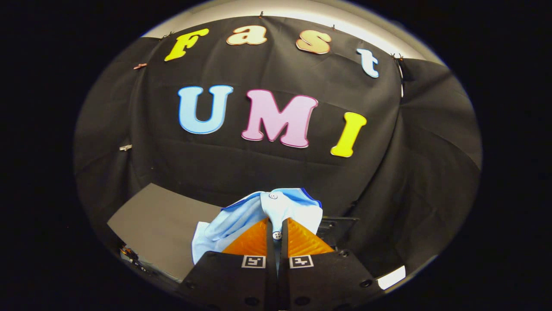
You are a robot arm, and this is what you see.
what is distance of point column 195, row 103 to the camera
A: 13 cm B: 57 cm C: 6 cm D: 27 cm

B

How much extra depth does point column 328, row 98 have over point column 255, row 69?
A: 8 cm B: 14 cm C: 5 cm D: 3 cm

A

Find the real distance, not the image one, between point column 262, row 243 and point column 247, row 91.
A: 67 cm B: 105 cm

A

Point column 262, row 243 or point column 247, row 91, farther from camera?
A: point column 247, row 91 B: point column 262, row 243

A

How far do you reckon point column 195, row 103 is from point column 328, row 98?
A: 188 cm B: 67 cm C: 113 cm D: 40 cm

B

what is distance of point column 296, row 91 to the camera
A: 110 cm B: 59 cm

B

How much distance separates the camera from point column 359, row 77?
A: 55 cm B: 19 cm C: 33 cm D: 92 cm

A

